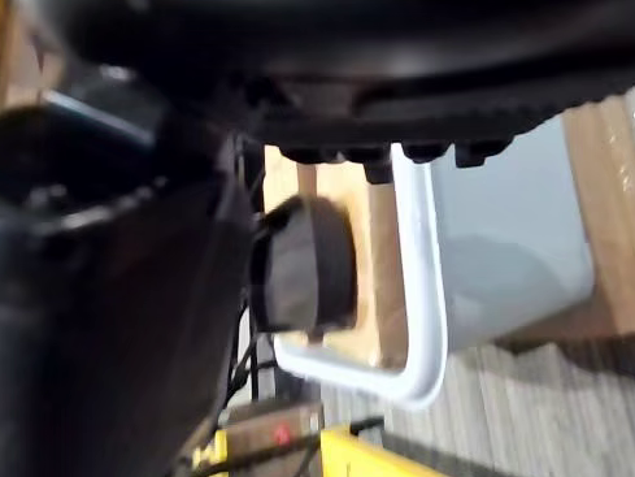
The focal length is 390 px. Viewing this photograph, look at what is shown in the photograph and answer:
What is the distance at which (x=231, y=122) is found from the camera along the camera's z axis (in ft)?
0.207

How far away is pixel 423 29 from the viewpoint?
0.046 metres

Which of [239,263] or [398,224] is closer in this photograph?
[239,263]

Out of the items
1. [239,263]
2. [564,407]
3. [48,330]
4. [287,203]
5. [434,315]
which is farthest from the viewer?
[564,407]

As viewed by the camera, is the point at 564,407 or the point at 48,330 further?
the point at 564,407

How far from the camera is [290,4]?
0.146ft

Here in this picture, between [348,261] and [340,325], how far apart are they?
6.3 cm

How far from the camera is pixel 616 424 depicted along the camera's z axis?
63.4 cm

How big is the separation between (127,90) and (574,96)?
66 millimetres

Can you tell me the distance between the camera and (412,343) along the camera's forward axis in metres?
0.317

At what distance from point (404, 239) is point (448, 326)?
7.8 centimetres

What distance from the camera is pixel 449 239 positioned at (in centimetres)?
31.2

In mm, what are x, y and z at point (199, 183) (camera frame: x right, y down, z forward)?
(-16, -8, 56)

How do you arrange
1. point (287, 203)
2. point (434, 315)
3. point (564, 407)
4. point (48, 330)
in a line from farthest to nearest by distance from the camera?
point (564, 407) > point (287, 203) > point (434, 315) > point (48, 330)

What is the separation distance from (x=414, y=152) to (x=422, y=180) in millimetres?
208

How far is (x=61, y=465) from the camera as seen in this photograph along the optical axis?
48 millimetres

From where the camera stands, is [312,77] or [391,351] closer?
[312,77]

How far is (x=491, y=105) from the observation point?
61 millimetres

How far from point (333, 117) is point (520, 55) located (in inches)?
1.16

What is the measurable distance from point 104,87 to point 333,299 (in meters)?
0.319

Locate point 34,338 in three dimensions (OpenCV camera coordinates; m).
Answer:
(-0.029, 0.010, 0.045)

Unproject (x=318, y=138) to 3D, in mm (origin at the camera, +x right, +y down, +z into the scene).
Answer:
(0, -19, 73)

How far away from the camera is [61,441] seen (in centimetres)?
4.8
